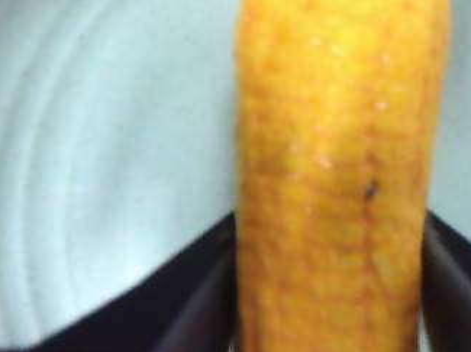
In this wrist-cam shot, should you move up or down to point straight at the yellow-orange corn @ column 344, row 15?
Aiming the end effector at the yellow-orange corn requires, in the camera image, a move up.
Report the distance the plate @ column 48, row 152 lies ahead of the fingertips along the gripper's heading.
The gripper's remaining advance to be level with the plate is 1.5 centimetres.
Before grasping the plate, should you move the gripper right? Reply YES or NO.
NO.
